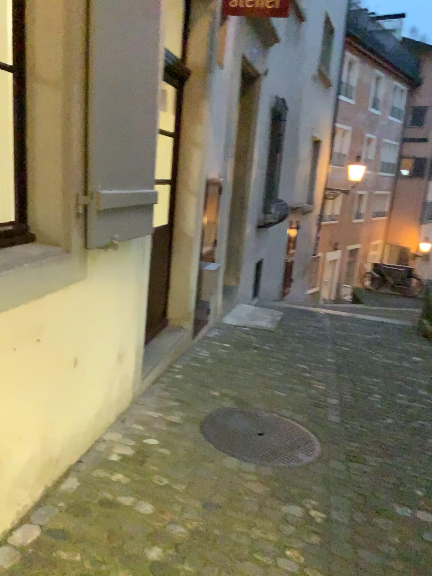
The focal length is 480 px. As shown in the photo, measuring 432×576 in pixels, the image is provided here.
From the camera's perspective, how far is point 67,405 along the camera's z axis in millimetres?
2121

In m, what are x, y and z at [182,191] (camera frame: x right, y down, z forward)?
(-0.28, -0.76, 4.02)

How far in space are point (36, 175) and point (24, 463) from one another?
3.66 ft

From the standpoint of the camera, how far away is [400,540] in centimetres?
199

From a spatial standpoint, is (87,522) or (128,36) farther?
(128,36)

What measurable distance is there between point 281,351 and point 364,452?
1887 mm

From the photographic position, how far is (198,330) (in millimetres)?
4309

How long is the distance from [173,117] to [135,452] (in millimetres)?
2709

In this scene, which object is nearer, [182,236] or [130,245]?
[130,245]

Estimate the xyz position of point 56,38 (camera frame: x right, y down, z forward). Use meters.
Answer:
(-0.59, -0.91, 1.78)

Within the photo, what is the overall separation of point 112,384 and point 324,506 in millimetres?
1205

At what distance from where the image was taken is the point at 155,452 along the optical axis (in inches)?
95.4

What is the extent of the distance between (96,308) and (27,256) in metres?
0.57

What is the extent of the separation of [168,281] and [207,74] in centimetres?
172

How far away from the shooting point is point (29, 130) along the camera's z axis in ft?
6.04

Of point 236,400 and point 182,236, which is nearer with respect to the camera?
point 236,400

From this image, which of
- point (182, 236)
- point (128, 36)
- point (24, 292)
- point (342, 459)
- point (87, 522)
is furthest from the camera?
point (182, 236)

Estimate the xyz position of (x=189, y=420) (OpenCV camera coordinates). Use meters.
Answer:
(-0.16, 0.84, 2.87)

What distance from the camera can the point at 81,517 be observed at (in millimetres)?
1872

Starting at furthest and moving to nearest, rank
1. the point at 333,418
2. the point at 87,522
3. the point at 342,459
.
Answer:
the point at 333,418
the point at 342,459
the point at 87,522

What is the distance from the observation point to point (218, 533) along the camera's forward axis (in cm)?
187

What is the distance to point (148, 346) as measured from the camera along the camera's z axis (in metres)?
3.77

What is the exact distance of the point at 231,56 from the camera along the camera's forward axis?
14.2 feet
